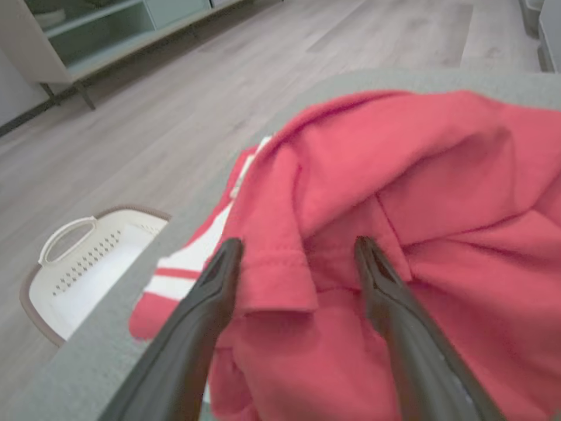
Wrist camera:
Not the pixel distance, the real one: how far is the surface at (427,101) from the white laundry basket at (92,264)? Going straight from the surface at (427,101) to the white laundry basket at (92,264) covers 668 millimetres.
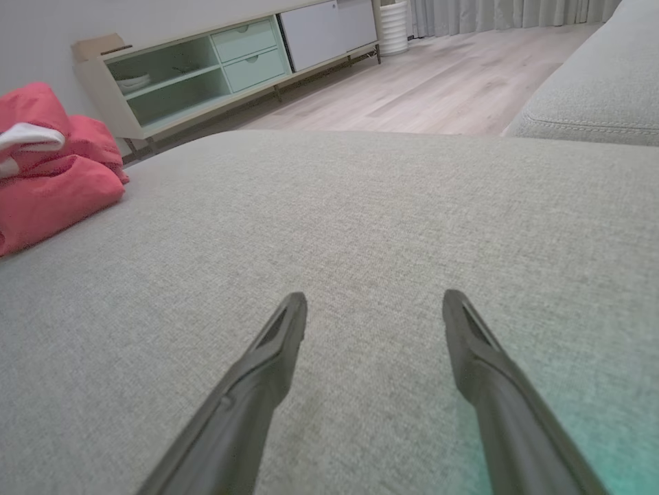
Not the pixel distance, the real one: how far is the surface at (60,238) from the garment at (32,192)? Going straight from the surface at (60,238) to the garment at (32,192) covers 43 millimetres.
